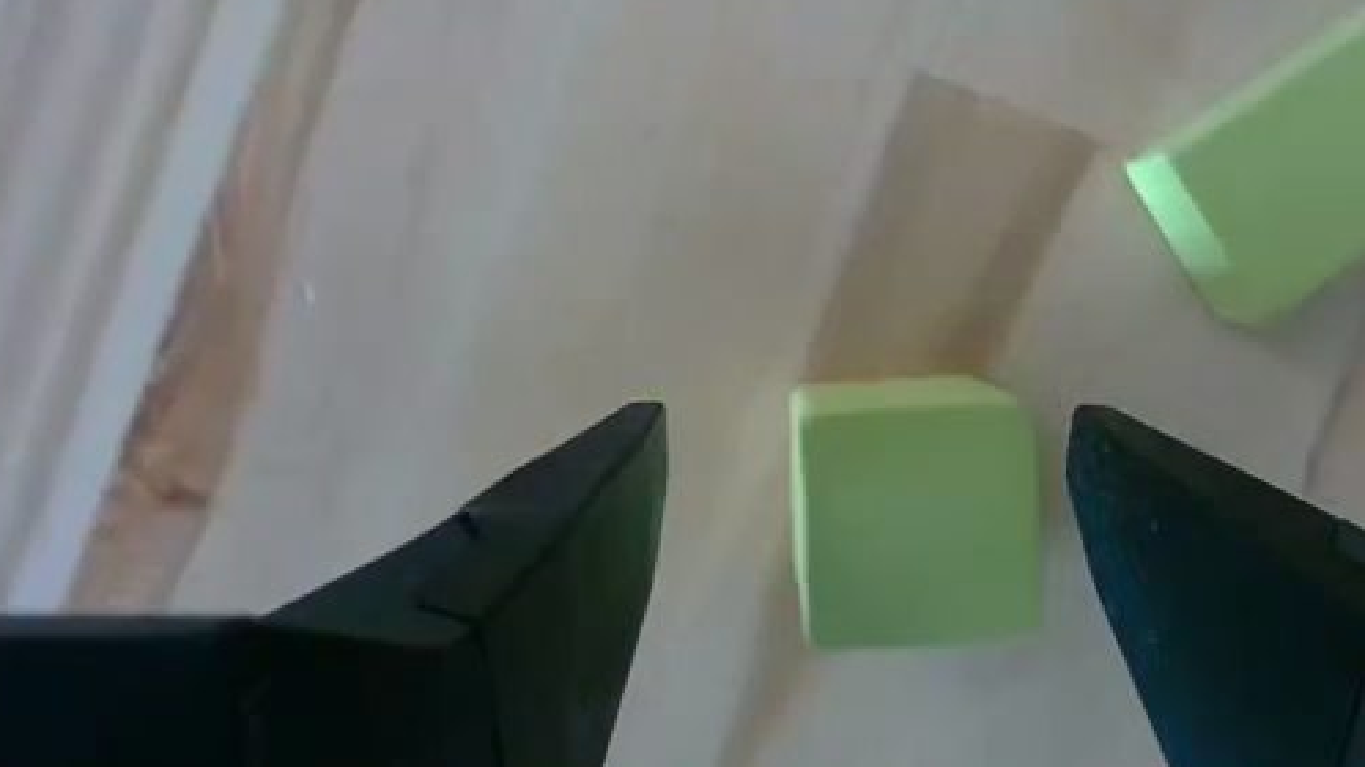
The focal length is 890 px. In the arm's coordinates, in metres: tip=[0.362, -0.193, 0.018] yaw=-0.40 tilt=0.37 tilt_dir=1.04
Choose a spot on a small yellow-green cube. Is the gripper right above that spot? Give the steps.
Small yellow-green cube: pixel (914, 513)
Spot straight below the gripper: (885, 450)
Offset right in the picture ≈ 0.004 m
Offset up in the picture ≈ -0.007 m
Picture right, in the arm's axes = (cos(yaw), sin(yaw)) = (cos(-0.40), sin(-0.40)) = (0.921, -0.389)
Picture up, in the arm's axes = (-sin(yaw), cos(yaw)) = (0.389, 0.921)
Move = offset right * picture right + offset up * picture up = 0.004 * (0.921, -0.389) + (-0.007) * (0.389, 0.921) = (0.001, -0.008) m
Target = tip + move = (0.362, -0.193) + (0.001, -0.008) = (0.363, -0.201) m
Distance to move = sqrt(0.001^2 + (-0.008)^2) = 0.008 m
Lined up (within 0.02 m)? 0.008 < 0.02, so yes
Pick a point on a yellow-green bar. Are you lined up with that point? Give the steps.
Yellow-green bar: pixel (1360, 130)
Spot straight below the gripper: (885, 450)
Offset right in the picture ≈ 0.070 m
Offset up in the picture ≈ 0.044 m
Picture right, in the arm's axes = (cos(yaw), sin(yaw)) = (cos(-0.40), sin(-0.40)) = (0.921, -0.389)
Picture up, in the arm's axes = (-sin(yaw), cos(yaw)) = (0.389, 0.921)
Move = offset right * picture right + offset up * picture up = 0.070 * (0.921, -0.389) + 0.044 * (0.389, 0.921) = (0.082, 0.013) m
Target = tip + move = (0.362, -0.193) + (0.082, 0.013) = (0.444, -0.180) m
Distance to move = sqrt(0.082^2 + 0.013^2) = 0.083 m
Lined up (within 0.02 m)? 0.083 >= 0.02, so no
